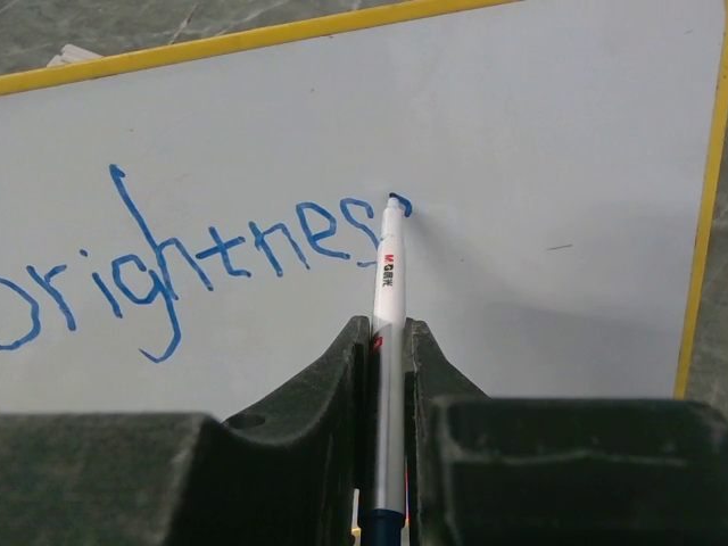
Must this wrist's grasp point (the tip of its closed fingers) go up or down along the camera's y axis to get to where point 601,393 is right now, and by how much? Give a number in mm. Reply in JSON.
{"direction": "down", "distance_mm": 47}

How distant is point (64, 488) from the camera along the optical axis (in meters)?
0.04

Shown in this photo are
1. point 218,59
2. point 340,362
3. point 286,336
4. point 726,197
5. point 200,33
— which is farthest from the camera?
point 200,33

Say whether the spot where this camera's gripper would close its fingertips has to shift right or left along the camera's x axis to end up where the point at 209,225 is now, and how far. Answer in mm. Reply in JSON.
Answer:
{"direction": "left", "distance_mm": 70}

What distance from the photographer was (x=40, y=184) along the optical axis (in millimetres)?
197

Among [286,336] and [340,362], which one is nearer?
[340,362]

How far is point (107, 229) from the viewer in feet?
0.68

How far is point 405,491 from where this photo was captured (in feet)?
0.33

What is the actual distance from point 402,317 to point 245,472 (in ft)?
0.34

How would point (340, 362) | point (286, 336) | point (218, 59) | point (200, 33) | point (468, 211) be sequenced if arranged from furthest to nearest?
1. point (200, 33)
2. point (286, 336)
3. point (468, 211)
4. point (218, 59)
5. point (340, 362)

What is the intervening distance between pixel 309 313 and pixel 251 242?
0.04 m

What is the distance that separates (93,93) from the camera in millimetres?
182

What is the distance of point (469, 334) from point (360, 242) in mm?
72

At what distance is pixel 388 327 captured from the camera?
0.14 meters

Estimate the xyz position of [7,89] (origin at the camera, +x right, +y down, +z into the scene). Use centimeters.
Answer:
(-12.2, -6.3, 18.0)

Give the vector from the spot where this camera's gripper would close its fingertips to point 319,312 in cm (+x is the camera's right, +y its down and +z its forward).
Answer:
(-2.8, 0.0, 7.7)

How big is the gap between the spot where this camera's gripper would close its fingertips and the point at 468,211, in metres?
0.08

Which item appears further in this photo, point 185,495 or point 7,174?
point 7,174

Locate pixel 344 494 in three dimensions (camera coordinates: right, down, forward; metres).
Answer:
(-0.004, 0.041, 0.092)

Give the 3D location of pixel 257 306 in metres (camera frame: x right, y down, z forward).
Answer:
(-0.047, 0.015, 0.225)

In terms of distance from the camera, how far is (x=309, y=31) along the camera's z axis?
0.568 feet

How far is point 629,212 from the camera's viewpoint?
0.21 m

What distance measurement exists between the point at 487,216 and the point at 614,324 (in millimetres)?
91

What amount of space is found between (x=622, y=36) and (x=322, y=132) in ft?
0.39

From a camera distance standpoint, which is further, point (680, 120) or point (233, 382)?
point (233, 382)

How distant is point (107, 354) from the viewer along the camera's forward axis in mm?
234

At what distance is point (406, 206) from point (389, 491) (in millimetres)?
127
